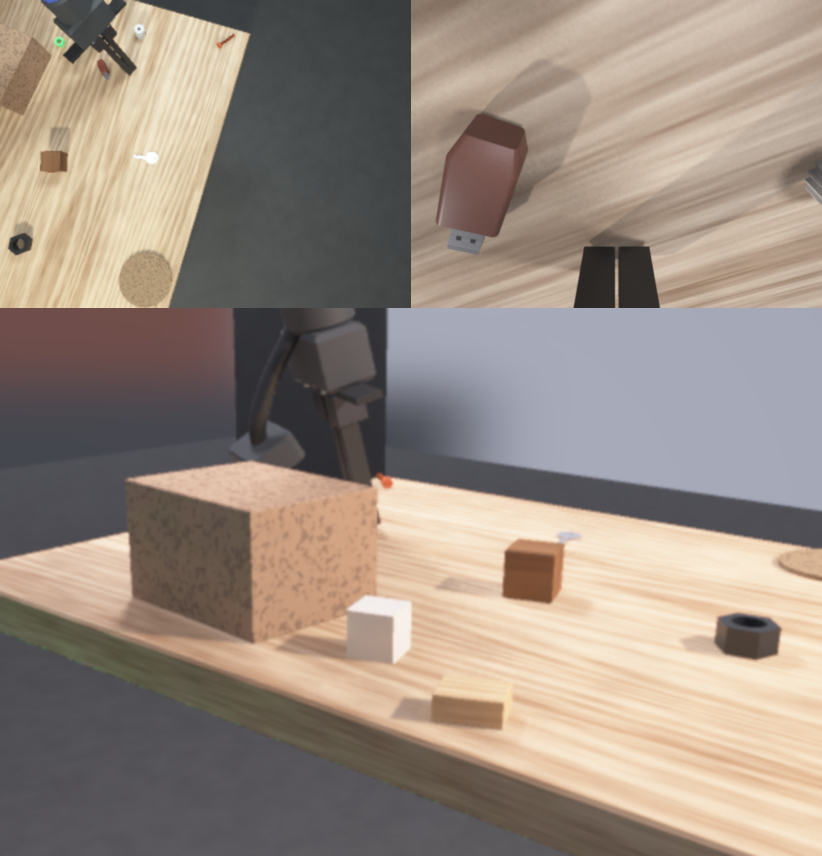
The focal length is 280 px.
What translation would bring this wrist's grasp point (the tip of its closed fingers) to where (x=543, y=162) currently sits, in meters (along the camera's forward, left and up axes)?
(-0.022, 0.019, 0.036)

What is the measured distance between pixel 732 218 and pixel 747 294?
51 millimetres

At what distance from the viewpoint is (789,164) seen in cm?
7.9

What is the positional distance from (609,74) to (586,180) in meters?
0.031

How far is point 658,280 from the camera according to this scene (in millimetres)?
109

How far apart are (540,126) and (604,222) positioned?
38 mm

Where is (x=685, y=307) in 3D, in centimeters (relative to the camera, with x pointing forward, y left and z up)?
(12.2, -3.0, -6.7)

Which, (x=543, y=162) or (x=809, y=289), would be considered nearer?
(x=543, y=162)

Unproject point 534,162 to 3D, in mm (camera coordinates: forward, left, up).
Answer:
(73, 21, -2)

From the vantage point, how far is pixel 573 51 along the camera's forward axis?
0.057 meters

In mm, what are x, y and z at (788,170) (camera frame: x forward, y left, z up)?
(80, -49, -5)

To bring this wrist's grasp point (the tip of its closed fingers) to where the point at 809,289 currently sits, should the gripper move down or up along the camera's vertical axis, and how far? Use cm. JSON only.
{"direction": "down", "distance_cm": 2.0}

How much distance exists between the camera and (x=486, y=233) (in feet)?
0.225

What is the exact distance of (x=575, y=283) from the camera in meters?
0.106

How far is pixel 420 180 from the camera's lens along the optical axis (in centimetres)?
7.4

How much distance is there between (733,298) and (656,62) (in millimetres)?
110

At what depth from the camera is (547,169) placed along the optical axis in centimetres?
7.4

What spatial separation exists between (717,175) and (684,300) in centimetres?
6.8

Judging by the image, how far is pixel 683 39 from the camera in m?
0.058

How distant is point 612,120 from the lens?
6.7 cm

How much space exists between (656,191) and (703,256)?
39mm
